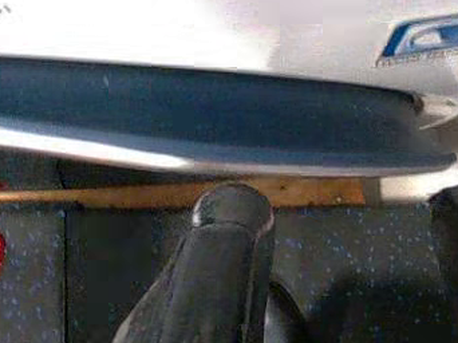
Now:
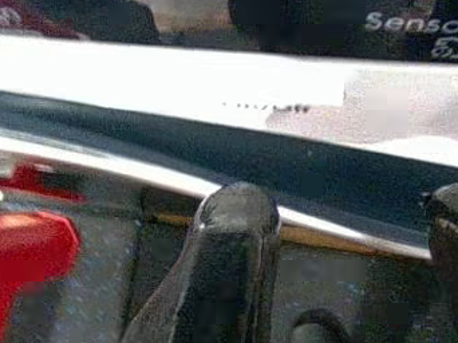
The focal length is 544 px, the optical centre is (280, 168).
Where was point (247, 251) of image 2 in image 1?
on the gripper
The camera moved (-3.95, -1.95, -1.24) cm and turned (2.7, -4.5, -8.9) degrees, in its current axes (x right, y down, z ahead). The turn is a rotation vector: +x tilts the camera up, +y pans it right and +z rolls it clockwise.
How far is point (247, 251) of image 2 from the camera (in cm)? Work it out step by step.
In image 1: it moves with the camera, so can't triangulate
Estimated depth ≈ 7.3 cm
